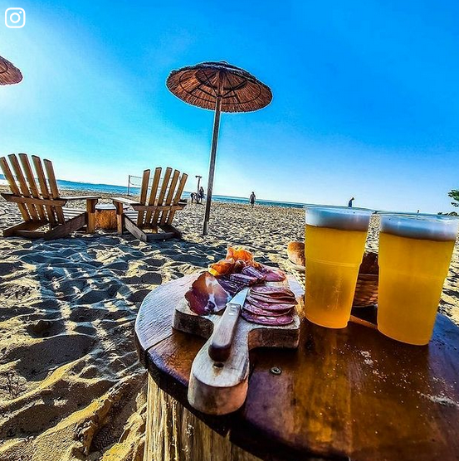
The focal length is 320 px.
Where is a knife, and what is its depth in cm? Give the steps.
Position in the image: (227, 327)
Opposite edges: (214, 360), (243, 288)
Apparent size = √((243 − 214)² + (360 − 288)²) = 78 px
Real size ≈ 9.7 cm
Distance from the camera = focal length × real size / apparent size = 320 × 9.7 / 78 = 39.8 cm
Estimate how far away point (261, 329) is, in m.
0.460
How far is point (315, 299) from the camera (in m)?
0.561
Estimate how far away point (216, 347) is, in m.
0.362
